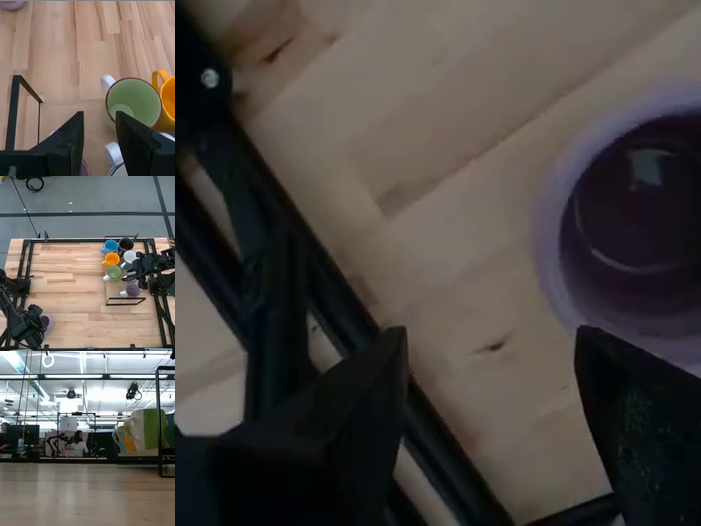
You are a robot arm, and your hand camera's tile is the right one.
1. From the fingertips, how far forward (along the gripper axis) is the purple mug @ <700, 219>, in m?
0.120 m
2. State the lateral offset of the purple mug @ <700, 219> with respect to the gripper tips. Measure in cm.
10.5 cm right
